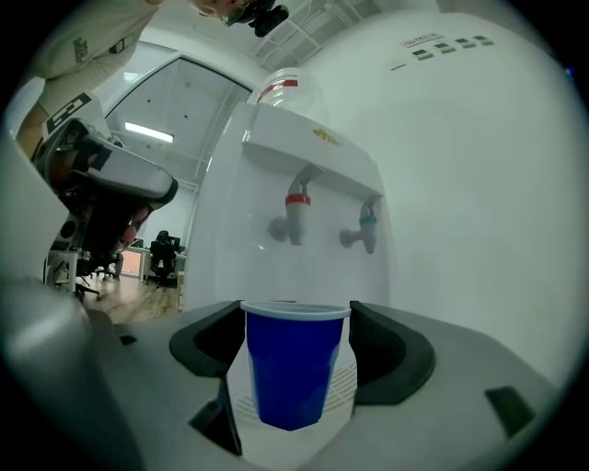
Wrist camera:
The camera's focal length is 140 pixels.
[INFO] measured depth of the blue tap seen at <366, 227>: 17.3 centimetres
[INFO] nearer the camera, the cup seen at <294, 363> or the red tap seen at <296, 213>: The cup
[INFO] camera range to point <394, 210>: 30.8 centimetres
[INFO] more remote of point <302, 146> and point <280, 349>: Point <302, 146>
[INFO] farther from viewpoint point <198, 168> vs point <305, 161>: Point <198, 168>
[INFO] farther object (point <371, 121> | point <248, 281>): Point <371, 121>
